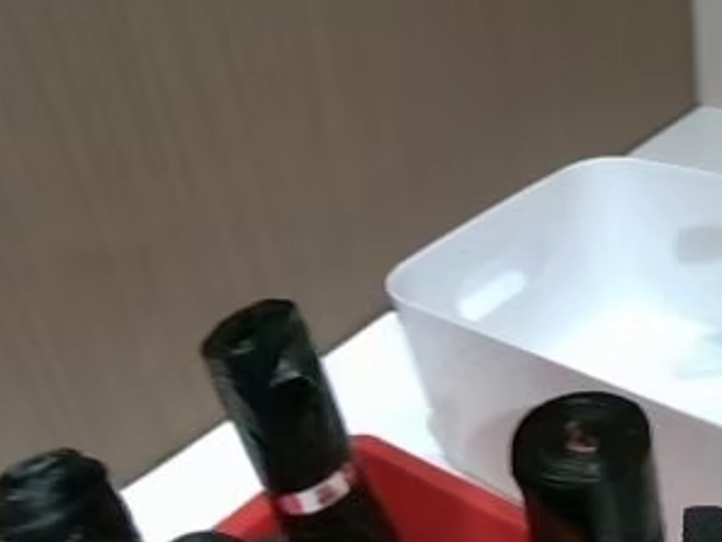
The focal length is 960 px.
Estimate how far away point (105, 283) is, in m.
0.537
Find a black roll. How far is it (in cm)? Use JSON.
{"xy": [258, 351], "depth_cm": 36.9}
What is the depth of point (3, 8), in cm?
46.7
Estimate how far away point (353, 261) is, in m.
0.672
